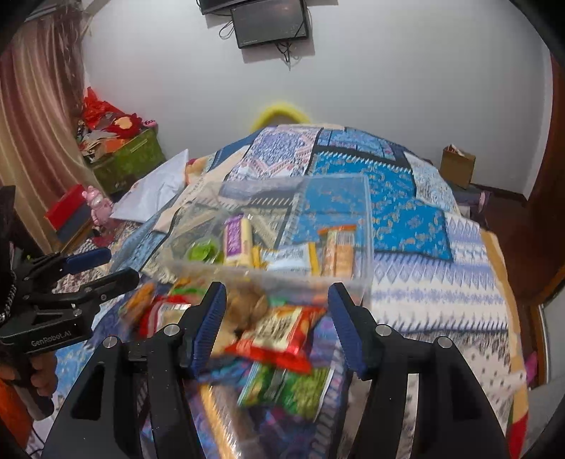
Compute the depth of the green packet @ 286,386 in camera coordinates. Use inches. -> 6.4 in.
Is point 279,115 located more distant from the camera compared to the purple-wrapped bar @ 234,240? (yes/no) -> Yes.
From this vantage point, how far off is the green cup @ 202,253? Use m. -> 0.286 m.
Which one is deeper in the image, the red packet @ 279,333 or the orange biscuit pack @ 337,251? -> The orange biscuit pack.
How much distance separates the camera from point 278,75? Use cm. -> 105.5 cm.
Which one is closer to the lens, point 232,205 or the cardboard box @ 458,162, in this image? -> Point 232,205.
